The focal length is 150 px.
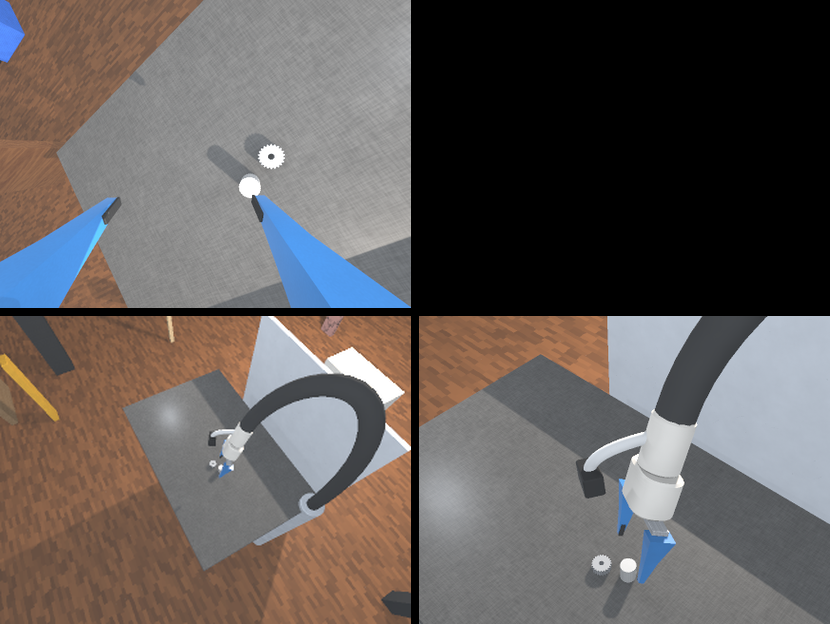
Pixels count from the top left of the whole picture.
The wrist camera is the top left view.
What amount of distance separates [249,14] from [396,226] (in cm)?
28.4

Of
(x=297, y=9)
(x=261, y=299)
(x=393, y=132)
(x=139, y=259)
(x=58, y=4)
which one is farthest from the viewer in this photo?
(x=58, y=4)

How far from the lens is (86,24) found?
1523 millimetres

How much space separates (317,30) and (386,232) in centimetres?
22.4

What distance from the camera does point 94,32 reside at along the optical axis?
58.94 inches

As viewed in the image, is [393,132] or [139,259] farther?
[139,259]

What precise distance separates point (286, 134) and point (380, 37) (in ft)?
0.41

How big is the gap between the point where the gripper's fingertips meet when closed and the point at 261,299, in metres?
0.20

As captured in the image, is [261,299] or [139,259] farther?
[139,259]

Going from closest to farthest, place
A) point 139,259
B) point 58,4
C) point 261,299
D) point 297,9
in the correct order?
point 297,9 → point 261,299 → point 139,259 → point 58,4

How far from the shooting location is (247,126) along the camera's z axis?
196 millimetres

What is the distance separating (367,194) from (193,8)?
1563 millimetres

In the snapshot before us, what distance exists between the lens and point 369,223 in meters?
0.16

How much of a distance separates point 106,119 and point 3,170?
156.0cm

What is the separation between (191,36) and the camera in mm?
216

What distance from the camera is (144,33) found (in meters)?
1.32

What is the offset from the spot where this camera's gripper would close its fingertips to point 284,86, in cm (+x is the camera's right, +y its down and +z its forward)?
(10.5, -11.0, 8.0)

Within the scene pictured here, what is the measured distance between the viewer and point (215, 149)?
0.687ft

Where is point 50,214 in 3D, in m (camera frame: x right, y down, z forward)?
(-1.769, 0.694, 1.772)

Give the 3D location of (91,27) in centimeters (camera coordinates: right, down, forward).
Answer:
(-111.4, -123.1, 150.8)

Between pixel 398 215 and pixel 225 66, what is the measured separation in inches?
9.68

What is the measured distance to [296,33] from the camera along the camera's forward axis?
0.580 ft

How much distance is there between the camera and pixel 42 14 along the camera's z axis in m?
1.73

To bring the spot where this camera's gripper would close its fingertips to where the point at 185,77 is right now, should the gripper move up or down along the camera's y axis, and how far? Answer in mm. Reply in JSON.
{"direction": "up", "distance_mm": 139}

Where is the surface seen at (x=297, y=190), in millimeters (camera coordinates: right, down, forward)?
(108, 43, 180)

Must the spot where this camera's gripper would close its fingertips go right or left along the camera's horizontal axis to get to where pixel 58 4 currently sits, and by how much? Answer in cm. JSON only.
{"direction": "left", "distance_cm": 153.9}
